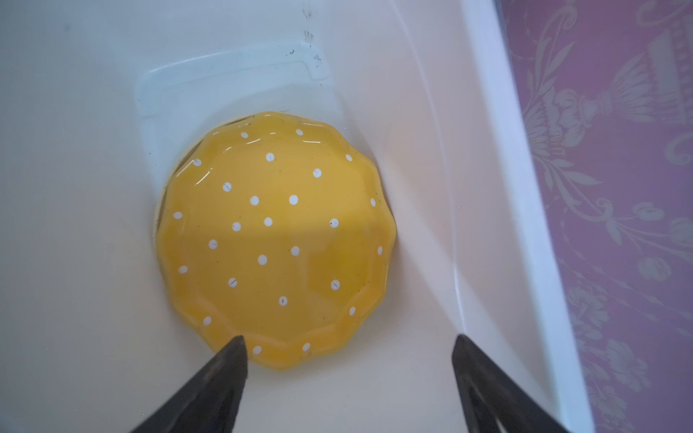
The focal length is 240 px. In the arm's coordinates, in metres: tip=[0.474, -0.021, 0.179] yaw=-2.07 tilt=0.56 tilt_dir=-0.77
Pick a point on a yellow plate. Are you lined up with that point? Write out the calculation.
Yellow plate: pixel (275, 223)
Going straight down, the gripper lands at: (325, 286)
Error right in the image ≈ -0.043 m
Error up in the image ≈ 0.049 m
Image right, in the arm's axes = (cos(yaw), sin(yaw)) = (cos(-2.07), sin(-2.07)) = (-0.479, -0.878)
Image up, in the arm's axes = (-sin(yaw), cos(yaw)) = (0.878, -0.479)
Move = error right × image right + error up × image up = -0.043 × (-0.479, -0.878) + 0.049 × (0.878, -0.479) = (0.064, 0.014) m
New position = tip + move = (0.474, -0.021) + (0.064, 0.014) = (0.538, -0.007) m
Distance to move = √(0.064² + 0.014²) = 0.066 m
Lined up (within 0.02 m)? 0.066 ≥ 0.02, so no
